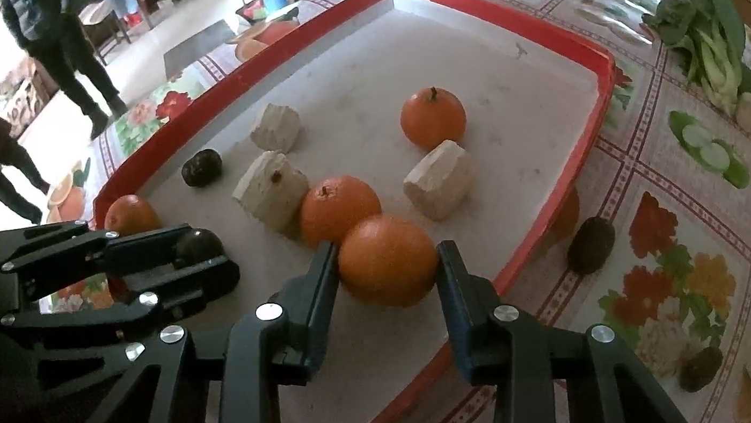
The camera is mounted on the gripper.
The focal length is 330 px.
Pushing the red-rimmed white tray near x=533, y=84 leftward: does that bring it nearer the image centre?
yes

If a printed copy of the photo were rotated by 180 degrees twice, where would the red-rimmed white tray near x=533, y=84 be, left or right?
right

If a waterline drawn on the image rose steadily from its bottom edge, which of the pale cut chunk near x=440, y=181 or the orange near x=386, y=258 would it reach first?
the orange

